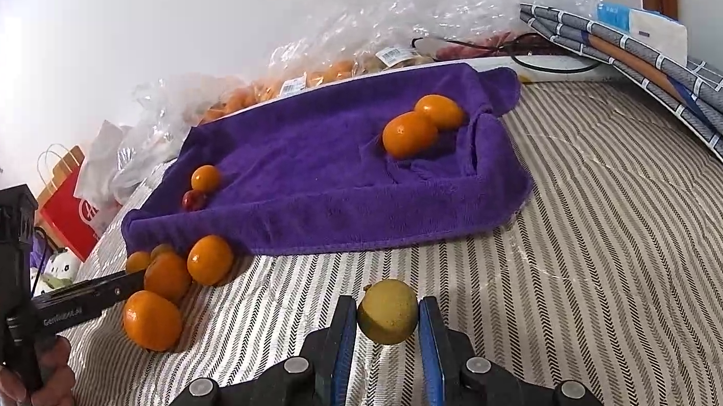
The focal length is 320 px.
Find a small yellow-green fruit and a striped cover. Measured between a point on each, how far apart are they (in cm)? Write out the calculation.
Small yellow-green fruit: pixel (387, 310), depth ≈ 11.6 cm
Striped cover: pixel (631, 280), depth ≈ 12.3 cm
Gap in the image plane ≈ 12.4 cm
Depth gap = 12.3 − 11.6 = 0.7 cm
Distance = √(gap in the image plane² + depth gap²) = √(12.4² + 0.7²) = 12.4 cm
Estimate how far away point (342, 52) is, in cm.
41.8
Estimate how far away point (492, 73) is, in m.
0.278
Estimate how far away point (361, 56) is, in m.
0.399
